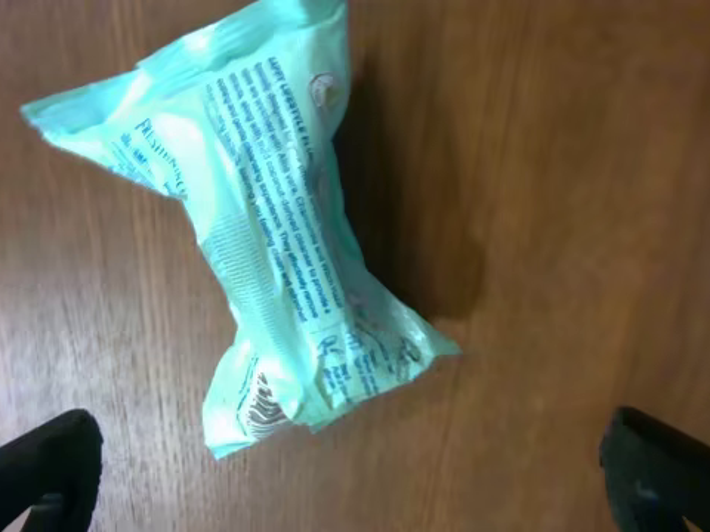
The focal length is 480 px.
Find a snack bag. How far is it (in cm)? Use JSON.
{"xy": [212, 124], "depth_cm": 10.5}
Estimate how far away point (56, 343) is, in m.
0.17
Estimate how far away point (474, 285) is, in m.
0.16
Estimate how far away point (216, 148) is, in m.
0.10
